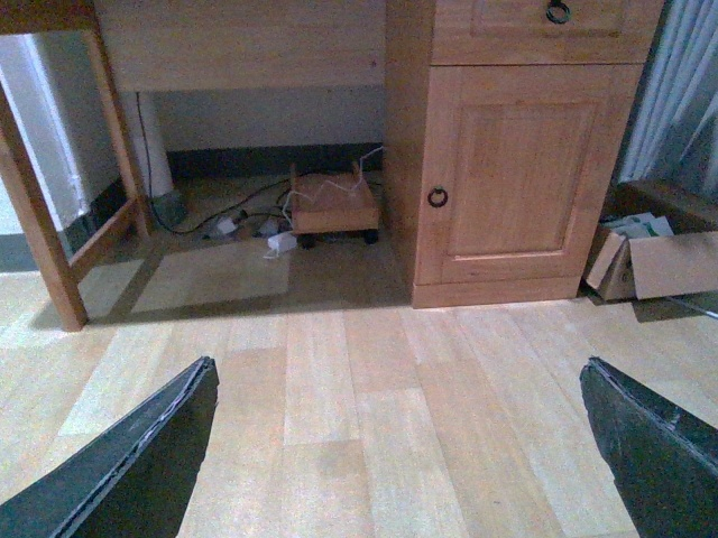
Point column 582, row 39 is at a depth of 81 cm.
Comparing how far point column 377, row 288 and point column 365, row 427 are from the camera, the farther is point column 377, row 288.
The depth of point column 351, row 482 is 68 cm.
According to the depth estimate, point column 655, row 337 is 95 cm from the camera.
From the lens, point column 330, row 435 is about 75 cm away.
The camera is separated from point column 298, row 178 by 163 cm.
